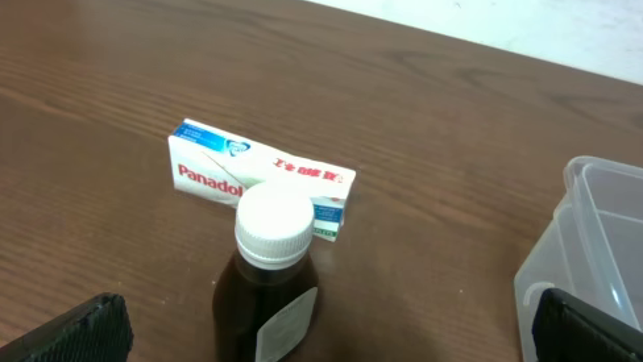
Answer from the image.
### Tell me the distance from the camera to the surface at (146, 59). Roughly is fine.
0.43 m

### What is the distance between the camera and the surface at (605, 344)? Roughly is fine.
0.07 m

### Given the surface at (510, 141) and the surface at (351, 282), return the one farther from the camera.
the surface at (510, 141)

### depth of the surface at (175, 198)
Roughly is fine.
0.31 m

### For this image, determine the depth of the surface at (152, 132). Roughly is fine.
0.36 m

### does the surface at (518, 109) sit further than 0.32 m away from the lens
yes

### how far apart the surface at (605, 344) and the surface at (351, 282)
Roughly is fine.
0.22 m

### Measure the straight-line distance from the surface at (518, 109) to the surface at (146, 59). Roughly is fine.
0.40 m

